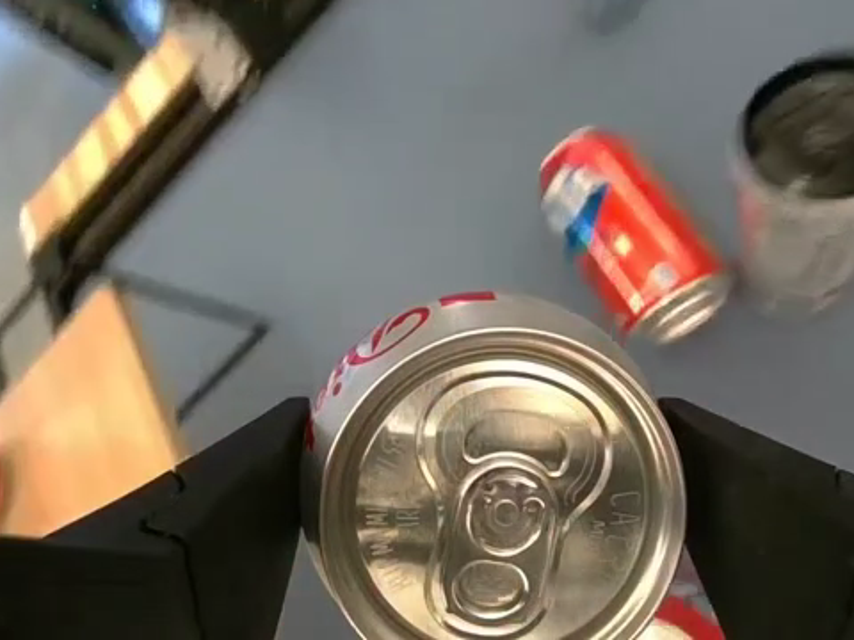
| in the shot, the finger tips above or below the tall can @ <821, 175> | below |
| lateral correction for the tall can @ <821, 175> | right |
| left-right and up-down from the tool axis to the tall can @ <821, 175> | right 116mm, up 38mm |
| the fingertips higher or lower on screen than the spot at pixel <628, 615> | higher |
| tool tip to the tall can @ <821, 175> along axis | 95mm |
